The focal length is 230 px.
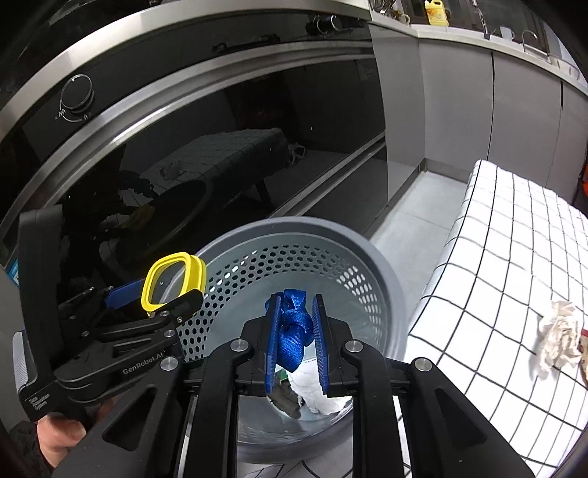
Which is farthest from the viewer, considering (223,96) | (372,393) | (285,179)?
(285,179)

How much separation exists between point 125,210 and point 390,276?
32.3cm

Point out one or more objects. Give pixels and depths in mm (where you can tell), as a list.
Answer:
- knotted blue strap (291, 330): 109 mm
- crumpled paper (558, 330)
- white checked cloth (515, 239)

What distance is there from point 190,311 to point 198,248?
0.700 feet

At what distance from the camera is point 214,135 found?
27.8cm

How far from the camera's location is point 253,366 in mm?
69

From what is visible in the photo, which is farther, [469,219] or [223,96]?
[223,96]

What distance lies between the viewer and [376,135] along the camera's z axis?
1.889ft

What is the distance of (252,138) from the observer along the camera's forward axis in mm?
324

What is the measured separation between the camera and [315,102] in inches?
14.69

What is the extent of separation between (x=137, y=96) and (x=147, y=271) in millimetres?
254

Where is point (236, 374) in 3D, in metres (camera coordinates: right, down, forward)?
(-0.020, 0.041, 0.066)

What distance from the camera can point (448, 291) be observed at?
181 millimetres

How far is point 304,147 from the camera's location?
408 millimetres

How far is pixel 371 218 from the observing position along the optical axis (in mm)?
758

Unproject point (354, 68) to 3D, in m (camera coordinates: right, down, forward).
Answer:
(0.143, -0.439, 0.399)

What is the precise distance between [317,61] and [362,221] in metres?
0.506
